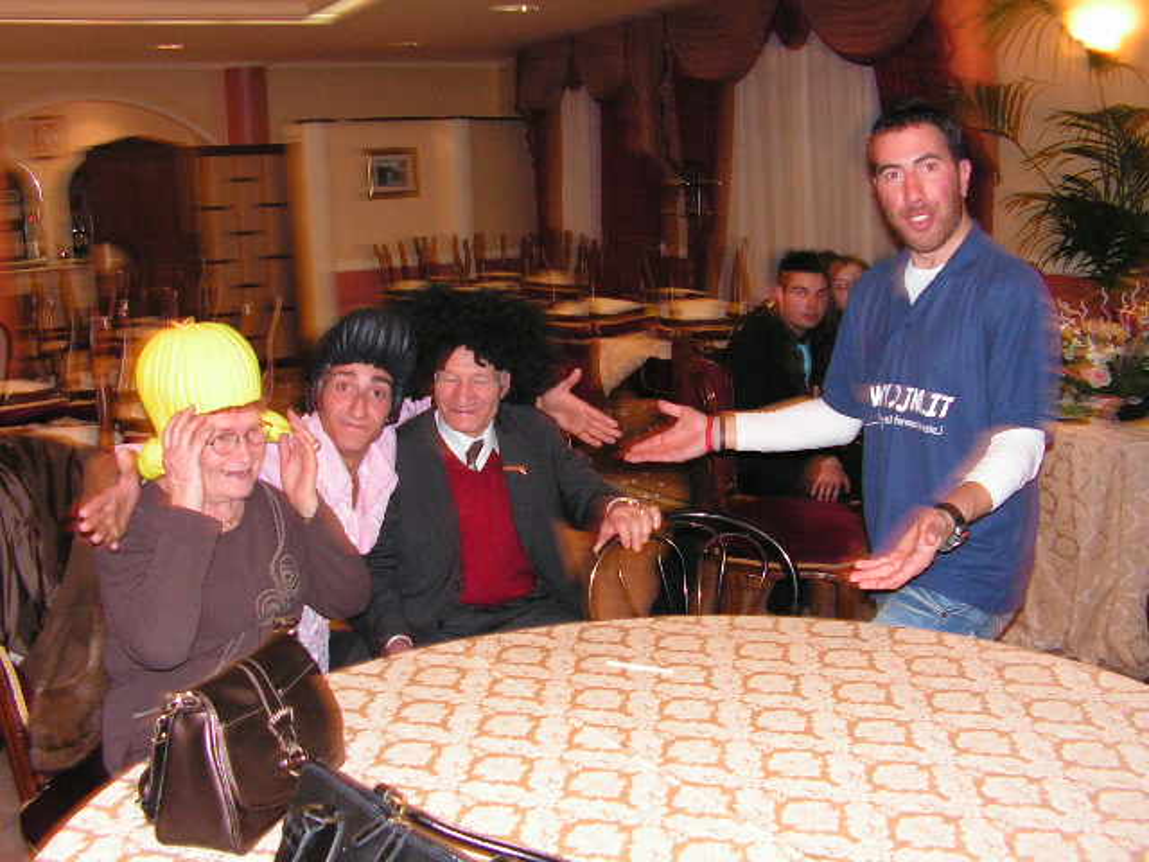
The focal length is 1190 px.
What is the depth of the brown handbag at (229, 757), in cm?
151.4
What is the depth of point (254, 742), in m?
1.444
